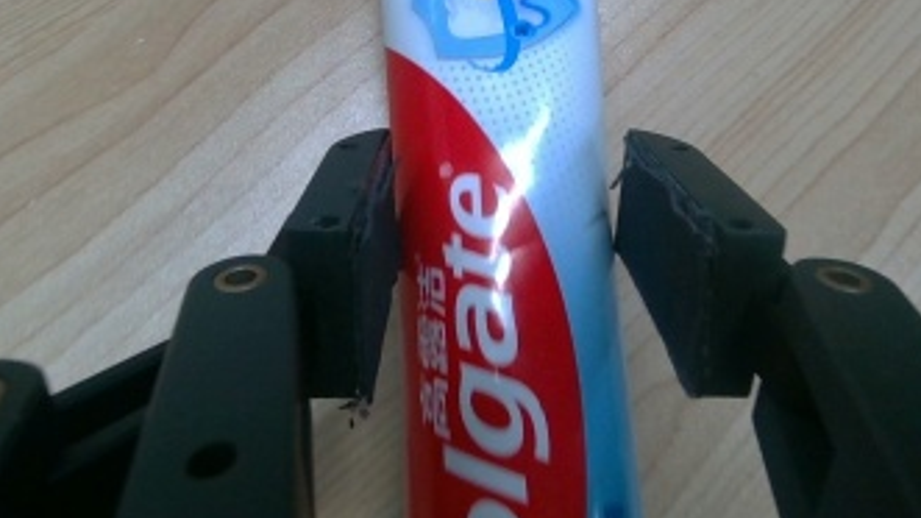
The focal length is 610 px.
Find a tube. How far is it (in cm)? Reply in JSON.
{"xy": [521, 455], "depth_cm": 9.0}
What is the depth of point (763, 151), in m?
0.14
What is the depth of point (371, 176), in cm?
9.0
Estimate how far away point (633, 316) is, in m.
0.13
